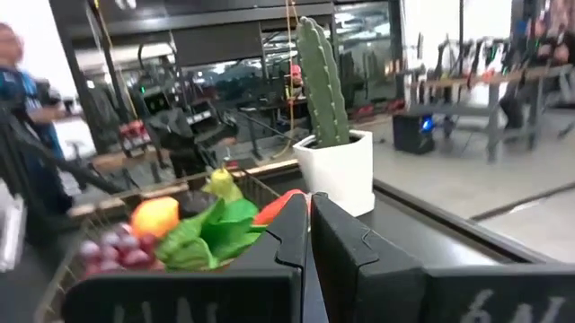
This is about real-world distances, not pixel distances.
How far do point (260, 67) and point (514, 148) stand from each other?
11.193 feet

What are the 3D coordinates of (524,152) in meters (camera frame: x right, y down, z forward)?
(2.496, -0.075, 3.006)

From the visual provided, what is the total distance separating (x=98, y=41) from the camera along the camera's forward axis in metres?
3.369

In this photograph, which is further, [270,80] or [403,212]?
[270,80]

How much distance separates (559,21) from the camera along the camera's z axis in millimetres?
2864

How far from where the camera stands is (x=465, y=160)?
123.55 inches

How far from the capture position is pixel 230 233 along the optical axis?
27.3 centimetres

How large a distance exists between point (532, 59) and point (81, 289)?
3947 millimetres

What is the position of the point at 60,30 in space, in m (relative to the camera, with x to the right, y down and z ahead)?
(-1.973, -1.145, 2.535)

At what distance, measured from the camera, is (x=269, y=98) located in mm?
4545

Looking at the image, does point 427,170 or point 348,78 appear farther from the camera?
point 348,78

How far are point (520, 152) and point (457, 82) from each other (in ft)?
3.224

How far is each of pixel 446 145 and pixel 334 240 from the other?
13.660 ft

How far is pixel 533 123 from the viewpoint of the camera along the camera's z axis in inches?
118.52

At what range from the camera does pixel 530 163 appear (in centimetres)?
273.6

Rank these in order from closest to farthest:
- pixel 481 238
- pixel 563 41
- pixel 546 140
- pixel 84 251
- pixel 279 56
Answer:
pixel 84 251, pixel 481 238, pixel 563 41, pixel 546 140, pixel 279 56

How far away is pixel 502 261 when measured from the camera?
1.142 ft
